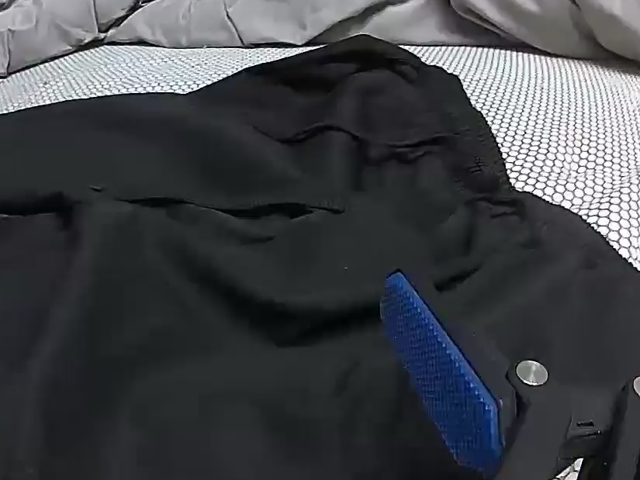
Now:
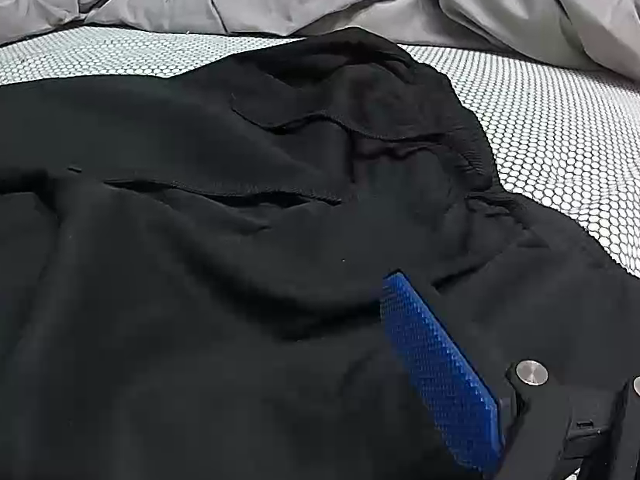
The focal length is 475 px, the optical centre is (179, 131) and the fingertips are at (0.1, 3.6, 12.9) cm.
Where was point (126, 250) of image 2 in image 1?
[136, 264]
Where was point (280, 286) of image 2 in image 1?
[283, 294]
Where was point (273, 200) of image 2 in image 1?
[281, 211]
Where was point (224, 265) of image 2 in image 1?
[228, 276]
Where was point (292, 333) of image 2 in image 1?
[293, 338]
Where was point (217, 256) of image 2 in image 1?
[222, 267]
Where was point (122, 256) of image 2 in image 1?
[132, 270]
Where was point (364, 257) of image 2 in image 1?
[368, 262]
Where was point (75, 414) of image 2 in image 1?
[81, 422]
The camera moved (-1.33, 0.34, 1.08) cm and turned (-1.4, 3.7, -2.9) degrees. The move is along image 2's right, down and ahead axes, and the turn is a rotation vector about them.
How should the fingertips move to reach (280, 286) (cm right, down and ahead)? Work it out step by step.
Same point in image 1: (283, 294)
Lens distortion: small
Without the rotation = (283, 294) rotated by (1.4, -3.7, 2.9) degrees = (243, 284)
Shift in x = 243 - 280 = -37 px
Pixels from centre = 243 - 179 = 64 px
Depth = (focal length * move right - pixels from centre * move ahead) / shift = (475 * (-1.33) - 64 * 1.08) / (-37) = (-631.75 - 69.12) / (-37) = -700.87 / (-37) = 18.9 cm
Right of the camera ~ 4.2 cm
Down from the camera ~ 6.5 cm
Offset = (right, down, depth) - fingertips = (4.2, 6.5, 18.9) - (0.1, 3.6, 12.9) = (4.1, 2.9, 6.0) cm
Between the fingers? no
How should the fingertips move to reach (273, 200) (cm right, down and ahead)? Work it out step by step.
Same point in image 1: (281, 211)
Lens distortion: small
Without the rotation = (281, 211) rotated by (1.4, -3.7, 2.9) degrees = (245, 202)
Shift in x = 245 - 273 = -28 px
Pixels from centre = 245 - 179 = 66 px
Depth = (focal length * move right - pixels from centre * move ahead) / shift = (475 * (-1.33) - 66 * 1.08) / (-28) = (-631.75 - 71.28) / (-28) = -703.03 / (-28) = 25.1 cm
Right of the camera = (x - centre x) * depth / focal length = (273 - 179) * 25.1 / 475 = 5.0 cm
Down from the camera = (y - centre y) * depth / focal length = (200 - 131) * 25.1 / 475 = 3.6 cm
Offset = (right, down, depth) - fingertips = (5.0, 3.6, 25.1) - (0.1, 3.6, 12.9) = (4.9, 0.0, 12.2) cm
Between the fingers? no
